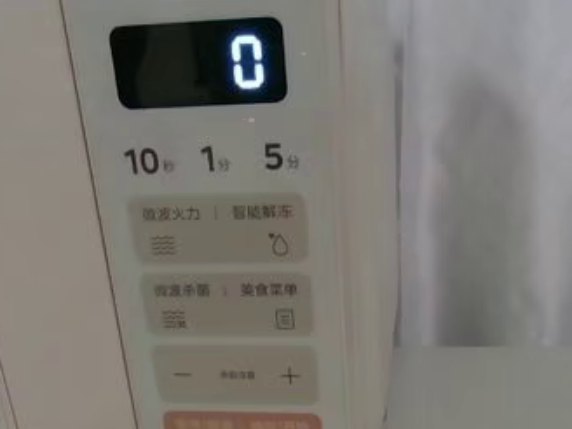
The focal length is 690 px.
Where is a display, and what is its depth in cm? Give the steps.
Pixel: (227, 60)
Edges: (113, 68), (284, 58)
Apparent span = √((284 − 113)² + (68 − 58)²) = 171 px
True span ≈ 5.2 cm
Distance = focal length × true span / apparent span = 690 × 5.2 / 171 = 21.0 cm
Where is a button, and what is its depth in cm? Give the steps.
Pixel: (192, 374)
Edges: (156, 374), (316, 374)
Apparent span = 316 − 156 = 160 px
True span ≈ 5.8 cm
Distance = focal length × true span / apparent span = 690 × 5.8 / 160 = 25.0 cm
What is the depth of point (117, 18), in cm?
20.1
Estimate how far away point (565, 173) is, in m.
0.545
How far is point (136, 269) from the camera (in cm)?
23.2
